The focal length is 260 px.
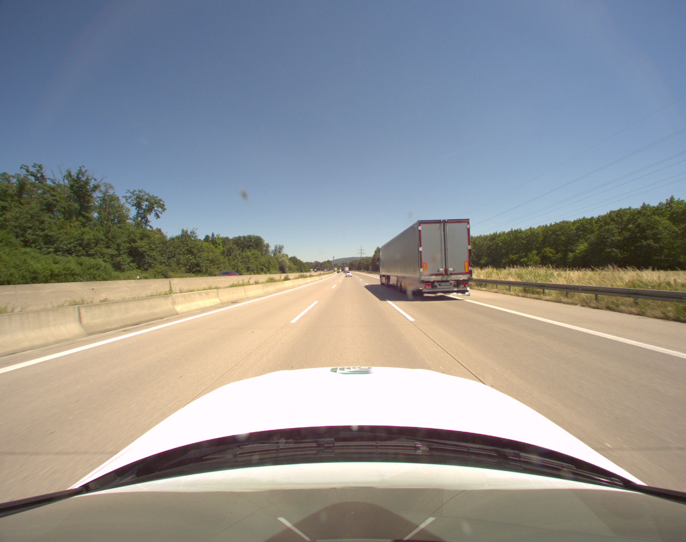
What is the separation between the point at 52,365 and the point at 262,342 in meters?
3.37

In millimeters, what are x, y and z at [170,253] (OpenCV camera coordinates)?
(-33788, -3078, 48943)

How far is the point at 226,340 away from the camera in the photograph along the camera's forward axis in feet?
18.9

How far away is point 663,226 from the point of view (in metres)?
65.6

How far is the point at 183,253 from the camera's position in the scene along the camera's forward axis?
51.9m

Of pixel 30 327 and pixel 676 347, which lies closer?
pixel 676 347

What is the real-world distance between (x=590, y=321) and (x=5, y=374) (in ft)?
39.9

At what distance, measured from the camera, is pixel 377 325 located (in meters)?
6.96

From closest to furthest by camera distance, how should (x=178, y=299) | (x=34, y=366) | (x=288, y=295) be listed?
(x=34, y=366)
(x=178, y=299)
(x=288, y=295)

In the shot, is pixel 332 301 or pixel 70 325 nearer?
pixel 70 325

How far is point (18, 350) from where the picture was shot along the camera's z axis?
17.7 feet

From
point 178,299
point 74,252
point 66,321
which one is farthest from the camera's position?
point 74,252

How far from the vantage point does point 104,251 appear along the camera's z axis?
116 feet

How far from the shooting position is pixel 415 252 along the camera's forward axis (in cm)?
1341

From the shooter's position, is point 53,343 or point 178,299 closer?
point 53,343

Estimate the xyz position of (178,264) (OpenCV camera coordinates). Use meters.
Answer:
(-33.52, -1.03, 50.85)

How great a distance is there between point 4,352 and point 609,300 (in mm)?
16713

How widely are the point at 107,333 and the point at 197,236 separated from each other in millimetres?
56432

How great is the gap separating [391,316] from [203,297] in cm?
943

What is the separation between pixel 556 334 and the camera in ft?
18.5

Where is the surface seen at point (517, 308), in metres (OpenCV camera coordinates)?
(6.09, 1.38, 9.23)

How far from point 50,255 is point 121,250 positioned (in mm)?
7118

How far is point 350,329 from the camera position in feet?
21.9
